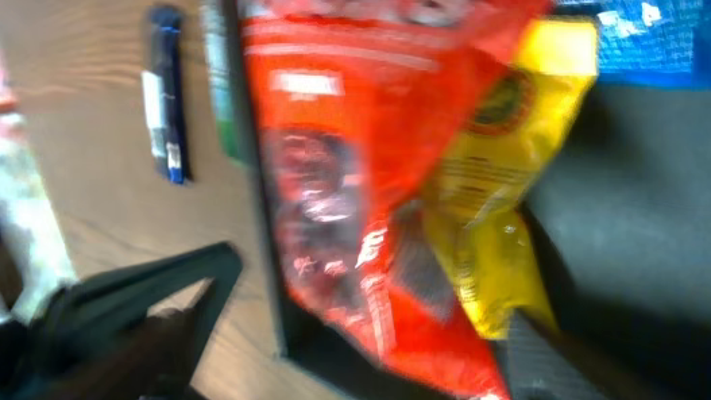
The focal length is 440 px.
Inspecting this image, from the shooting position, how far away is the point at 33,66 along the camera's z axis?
0.543 meters

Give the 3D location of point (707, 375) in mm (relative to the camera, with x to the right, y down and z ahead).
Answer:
(131, 65, 169)

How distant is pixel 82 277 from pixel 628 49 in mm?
846

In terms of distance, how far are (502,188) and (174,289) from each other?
6.10 inches

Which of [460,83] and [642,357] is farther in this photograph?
[642,357]

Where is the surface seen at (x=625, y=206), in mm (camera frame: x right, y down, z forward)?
(100, 2, 165)

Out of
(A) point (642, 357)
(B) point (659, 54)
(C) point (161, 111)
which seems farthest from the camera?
(C) point (161, 111)

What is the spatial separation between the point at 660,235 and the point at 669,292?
0.076ft

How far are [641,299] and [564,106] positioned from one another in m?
0.090

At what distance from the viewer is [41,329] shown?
0.194 m

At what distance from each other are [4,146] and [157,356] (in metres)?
1.036

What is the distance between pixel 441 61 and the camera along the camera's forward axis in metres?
0.117

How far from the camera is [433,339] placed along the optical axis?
0.142 meters

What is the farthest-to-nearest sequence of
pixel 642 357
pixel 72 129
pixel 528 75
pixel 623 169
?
pixel 72 129, pixel 642 357, pixel 623 169, pixel 528 75

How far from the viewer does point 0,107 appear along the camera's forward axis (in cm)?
83.4

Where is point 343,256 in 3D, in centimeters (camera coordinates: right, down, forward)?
(-0.4, 1.9, 15.3)

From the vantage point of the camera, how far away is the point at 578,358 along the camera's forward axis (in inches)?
2.82

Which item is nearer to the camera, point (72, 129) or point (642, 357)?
point (642, 357)

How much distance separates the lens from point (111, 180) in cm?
49.8

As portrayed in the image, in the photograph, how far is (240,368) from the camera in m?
0.445

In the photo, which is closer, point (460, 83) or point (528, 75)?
point (460, 83)

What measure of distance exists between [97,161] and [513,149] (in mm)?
509

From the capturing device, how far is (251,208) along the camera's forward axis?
33.1 centimetres
